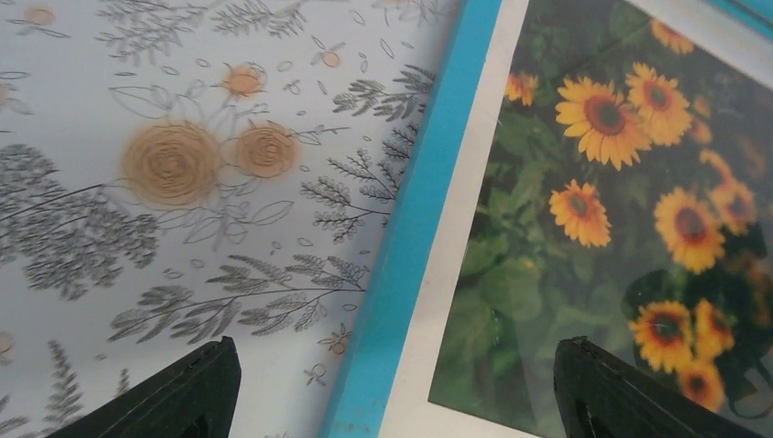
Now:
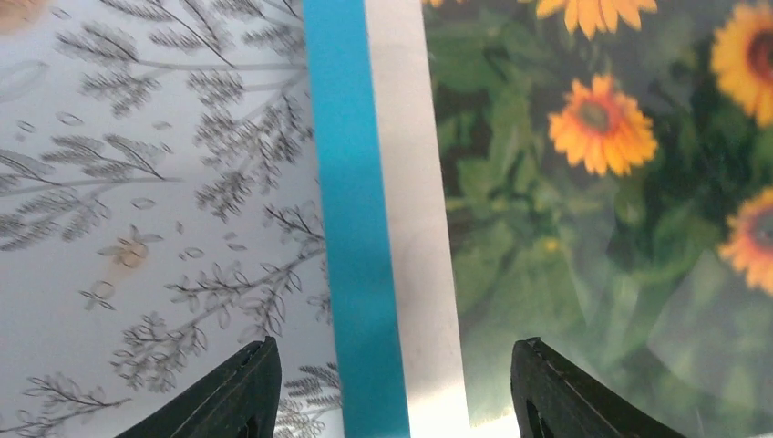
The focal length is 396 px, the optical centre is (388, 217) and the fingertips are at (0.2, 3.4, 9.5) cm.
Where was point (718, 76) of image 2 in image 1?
[657, 220]
